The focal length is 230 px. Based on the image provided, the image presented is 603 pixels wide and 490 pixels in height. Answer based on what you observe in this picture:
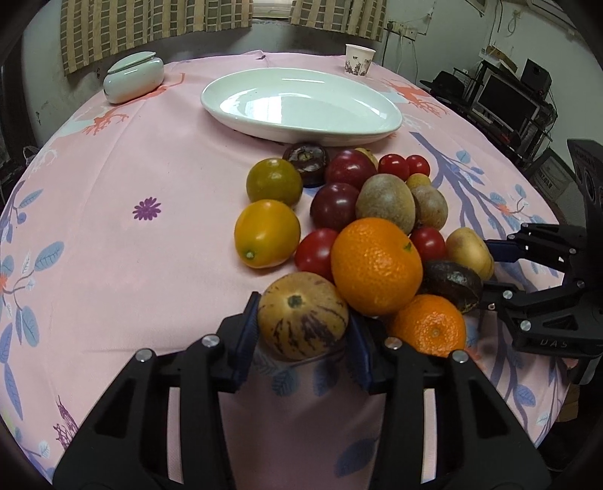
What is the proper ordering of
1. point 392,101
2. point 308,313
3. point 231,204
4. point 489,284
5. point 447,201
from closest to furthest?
1. point 308,313
2. point 489,284
3. point 231,204
4. point 447,201
5. point 392,101

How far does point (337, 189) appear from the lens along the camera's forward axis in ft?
0.460

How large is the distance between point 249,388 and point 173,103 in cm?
36.9

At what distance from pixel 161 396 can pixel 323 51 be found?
4.318 ft

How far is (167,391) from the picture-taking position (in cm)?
6.1

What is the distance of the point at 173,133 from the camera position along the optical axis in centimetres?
21.7

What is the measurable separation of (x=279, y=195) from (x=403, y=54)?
1.445 meters

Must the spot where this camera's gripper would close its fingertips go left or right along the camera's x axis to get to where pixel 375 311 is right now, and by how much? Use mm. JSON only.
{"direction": "right", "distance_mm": 30}

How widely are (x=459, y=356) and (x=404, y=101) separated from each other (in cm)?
47.2

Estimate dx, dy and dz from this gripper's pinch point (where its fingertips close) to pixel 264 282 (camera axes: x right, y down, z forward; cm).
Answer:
(-2.1, -1.0, 0.1)

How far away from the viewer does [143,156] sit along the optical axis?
18.9 centimetres

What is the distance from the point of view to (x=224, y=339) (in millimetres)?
81

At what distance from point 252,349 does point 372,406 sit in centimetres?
7.1

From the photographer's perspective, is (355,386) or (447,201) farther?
(447,201)

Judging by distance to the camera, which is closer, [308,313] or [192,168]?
[308,313]

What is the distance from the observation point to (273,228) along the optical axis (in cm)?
11.9

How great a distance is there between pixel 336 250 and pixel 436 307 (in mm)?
59

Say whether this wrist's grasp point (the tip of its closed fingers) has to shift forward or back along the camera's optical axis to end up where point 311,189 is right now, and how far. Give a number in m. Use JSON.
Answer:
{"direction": "forward", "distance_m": 0.054}

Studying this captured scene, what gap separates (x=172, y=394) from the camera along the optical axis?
0.085m

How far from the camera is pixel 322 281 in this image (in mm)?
100

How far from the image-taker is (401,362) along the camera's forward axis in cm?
6.4

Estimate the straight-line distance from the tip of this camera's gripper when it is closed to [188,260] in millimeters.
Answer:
74

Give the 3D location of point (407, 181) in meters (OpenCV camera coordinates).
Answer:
(0.099, -0.053, 0.195)

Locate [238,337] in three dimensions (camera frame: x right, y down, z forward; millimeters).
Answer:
(-24, 38, 81)

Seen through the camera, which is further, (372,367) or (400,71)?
(400,71)

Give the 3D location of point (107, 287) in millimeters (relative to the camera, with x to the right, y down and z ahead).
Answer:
(-127, 32, 110)

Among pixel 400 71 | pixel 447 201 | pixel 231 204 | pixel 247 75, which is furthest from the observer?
pixel 400 71
